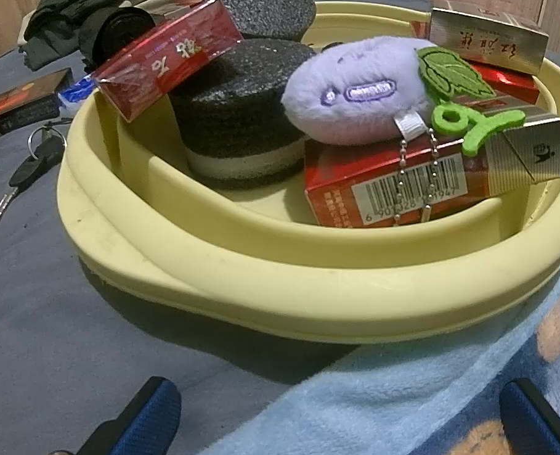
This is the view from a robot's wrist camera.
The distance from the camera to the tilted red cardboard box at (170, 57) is thirteen centimetres.
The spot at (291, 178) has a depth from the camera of sixteen centimetres.
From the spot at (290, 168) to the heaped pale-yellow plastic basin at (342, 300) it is nine centimetres.
